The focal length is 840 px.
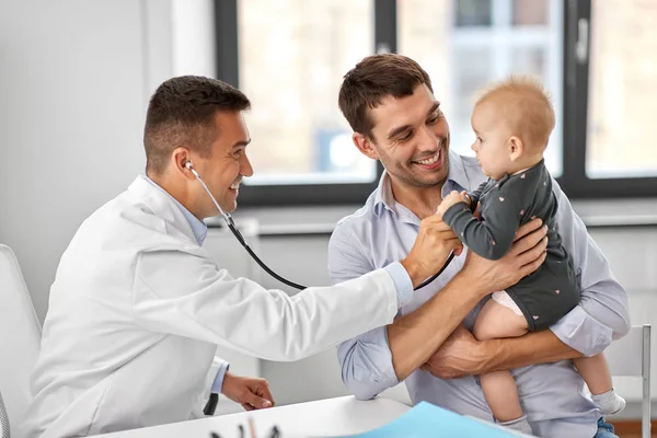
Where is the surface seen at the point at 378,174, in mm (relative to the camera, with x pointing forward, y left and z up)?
(3326, -196, 175)

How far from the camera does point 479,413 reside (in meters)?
1.63

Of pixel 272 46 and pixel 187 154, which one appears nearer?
pixel 187 154

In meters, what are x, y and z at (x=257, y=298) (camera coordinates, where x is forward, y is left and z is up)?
(1.41, 0.12, -0.13)

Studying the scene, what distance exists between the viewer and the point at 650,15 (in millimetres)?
3344

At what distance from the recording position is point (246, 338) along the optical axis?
1377 mm

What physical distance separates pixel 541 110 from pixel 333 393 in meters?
1.84

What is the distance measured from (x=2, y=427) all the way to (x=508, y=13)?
8.44 feet

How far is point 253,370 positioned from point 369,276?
158 cm

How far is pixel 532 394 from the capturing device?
164cm

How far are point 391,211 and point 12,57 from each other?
182 cm

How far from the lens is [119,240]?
4.80ft

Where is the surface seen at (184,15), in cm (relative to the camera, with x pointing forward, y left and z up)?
(311, 53, 75)

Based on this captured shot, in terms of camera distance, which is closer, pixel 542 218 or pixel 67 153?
pixel 542 218

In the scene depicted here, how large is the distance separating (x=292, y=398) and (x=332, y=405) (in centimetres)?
168

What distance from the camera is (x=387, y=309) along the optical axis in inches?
56.8

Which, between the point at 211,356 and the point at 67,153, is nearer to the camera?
the point at 211,356

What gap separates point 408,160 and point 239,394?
0.61m

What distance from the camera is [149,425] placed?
4.93ft

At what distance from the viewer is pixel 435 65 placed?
3.34m

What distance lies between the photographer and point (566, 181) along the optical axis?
3326 mm
